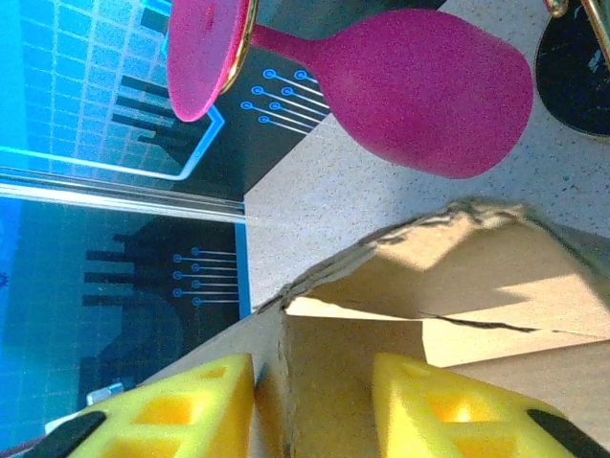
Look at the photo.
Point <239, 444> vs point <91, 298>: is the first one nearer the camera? Yes.
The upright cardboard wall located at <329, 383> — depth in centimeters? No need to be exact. 9 cm.
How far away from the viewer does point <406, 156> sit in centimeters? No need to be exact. 20 cm.
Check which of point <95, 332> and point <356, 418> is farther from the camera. Point <95, 332>.
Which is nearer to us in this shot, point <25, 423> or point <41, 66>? Point <41, 66>.
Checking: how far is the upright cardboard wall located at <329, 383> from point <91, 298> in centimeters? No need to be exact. 73 cm.
